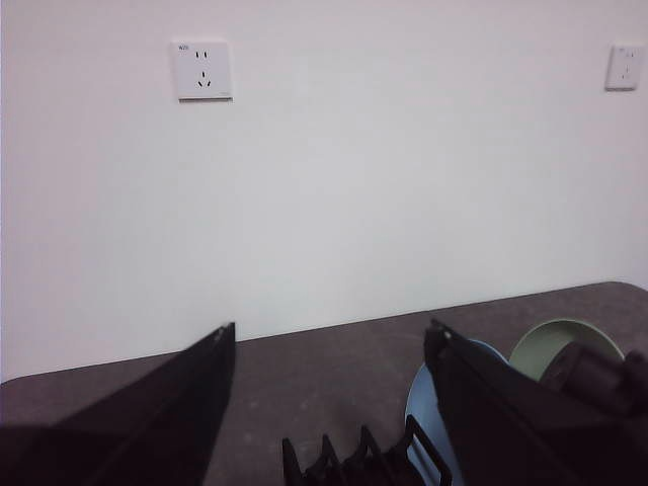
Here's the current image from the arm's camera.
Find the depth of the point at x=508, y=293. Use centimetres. ~105.8 cm.
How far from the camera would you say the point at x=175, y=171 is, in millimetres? ~772 mm.
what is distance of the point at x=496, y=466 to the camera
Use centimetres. ~9.1 cm.
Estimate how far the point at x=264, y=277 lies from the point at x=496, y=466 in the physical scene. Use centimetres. ~81.4 cm.
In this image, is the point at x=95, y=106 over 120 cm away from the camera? No.
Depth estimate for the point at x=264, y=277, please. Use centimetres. ~88.8 cm.
